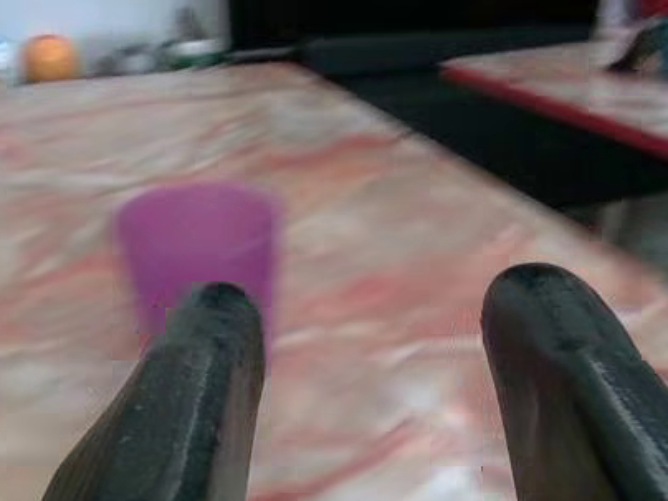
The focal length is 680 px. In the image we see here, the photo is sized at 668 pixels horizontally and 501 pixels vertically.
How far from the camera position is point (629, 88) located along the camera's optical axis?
32.99 inches

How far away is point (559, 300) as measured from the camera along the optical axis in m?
0.091

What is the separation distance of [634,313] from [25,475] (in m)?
0.321

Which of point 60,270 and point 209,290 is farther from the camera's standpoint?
point 60,270

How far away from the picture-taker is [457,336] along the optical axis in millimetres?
354

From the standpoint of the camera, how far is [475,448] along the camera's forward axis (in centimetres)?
27.9

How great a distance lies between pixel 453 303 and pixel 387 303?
38mm

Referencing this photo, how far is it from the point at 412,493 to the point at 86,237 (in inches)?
11.88

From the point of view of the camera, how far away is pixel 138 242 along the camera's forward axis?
0.279 m

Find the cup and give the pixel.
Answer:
(197,243)

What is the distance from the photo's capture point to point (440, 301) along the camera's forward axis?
1.262 ft

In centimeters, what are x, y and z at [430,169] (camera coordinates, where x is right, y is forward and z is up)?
(8.2, 57.4, 6.8)

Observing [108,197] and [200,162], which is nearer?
[108,197]

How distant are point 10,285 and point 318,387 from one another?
211 millimetres

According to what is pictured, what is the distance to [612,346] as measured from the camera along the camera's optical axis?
0.077m

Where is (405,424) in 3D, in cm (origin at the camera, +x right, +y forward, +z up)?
(3.2, 29.3, -7.8)

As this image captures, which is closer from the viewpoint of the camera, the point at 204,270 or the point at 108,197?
the point at 204,270

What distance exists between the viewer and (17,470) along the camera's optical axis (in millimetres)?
268
